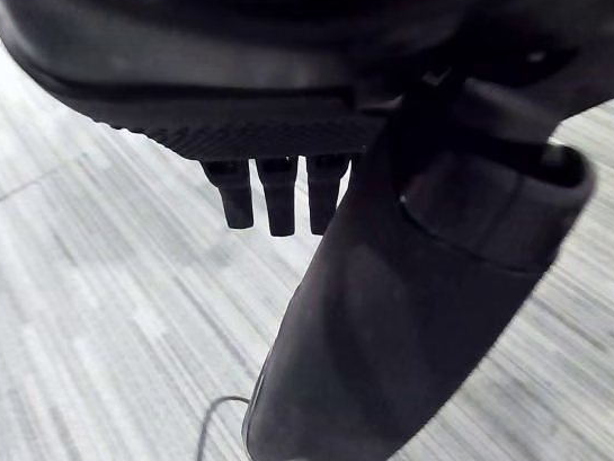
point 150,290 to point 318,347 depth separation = 585 mm
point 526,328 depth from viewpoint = 596 mm
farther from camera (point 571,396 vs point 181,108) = point 571,396
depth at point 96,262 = 699 mm
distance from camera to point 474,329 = 61 mm
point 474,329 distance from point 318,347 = 32 mm
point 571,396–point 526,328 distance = 118 mm
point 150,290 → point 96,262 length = 143 mm
